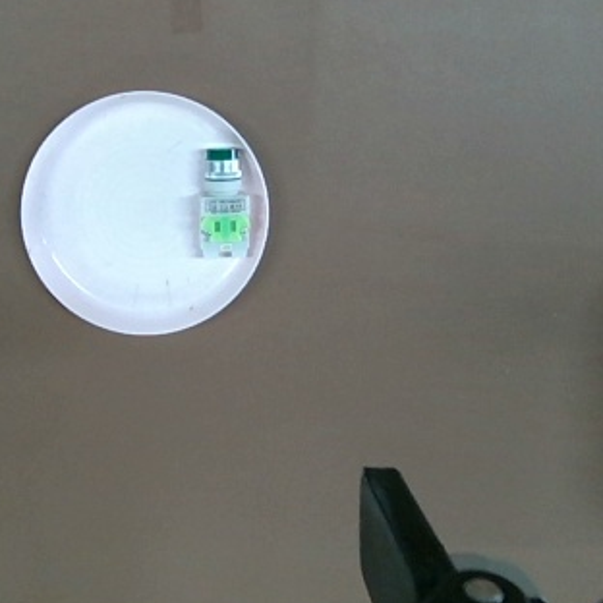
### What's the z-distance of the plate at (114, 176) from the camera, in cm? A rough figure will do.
57cm

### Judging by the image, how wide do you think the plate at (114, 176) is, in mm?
185mm

